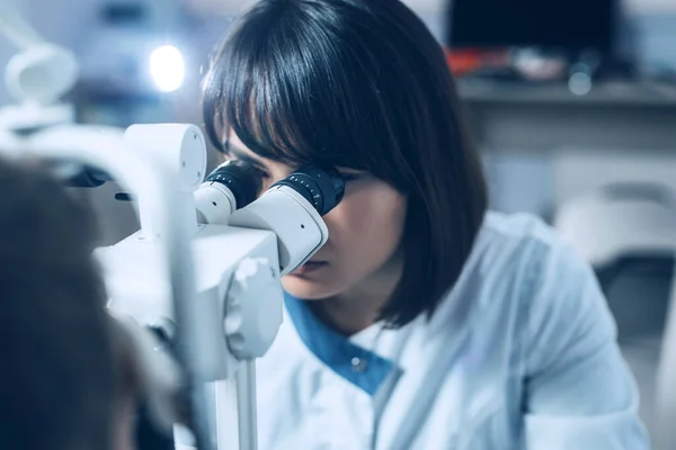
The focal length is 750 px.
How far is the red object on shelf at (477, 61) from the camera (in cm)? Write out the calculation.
Edges: (447, 62), (510, 58)
True span: about 25.0 cm
Span in the image = sqrt((510 - 447)^2 + (62 - 58)^2) = 63 px
Distance from the camera = focal length * true span / span in the image = 750 * 25.0 / 63 = 297.6 cm
